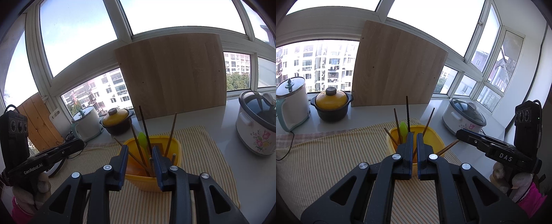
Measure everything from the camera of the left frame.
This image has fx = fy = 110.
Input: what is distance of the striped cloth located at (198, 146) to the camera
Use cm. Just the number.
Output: 33.9
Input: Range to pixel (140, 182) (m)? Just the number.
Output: 0.196
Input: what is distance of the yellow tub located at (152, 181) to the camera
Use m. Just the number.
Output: 0.169
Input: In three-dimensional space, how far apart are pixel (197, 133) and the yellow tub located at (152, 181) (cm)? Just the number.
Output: 31.5
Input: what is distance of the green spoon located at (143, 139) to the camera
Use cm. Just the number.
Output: 26.5
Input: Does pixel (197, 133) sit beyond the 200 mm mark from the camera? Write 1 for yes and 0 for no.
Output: 1
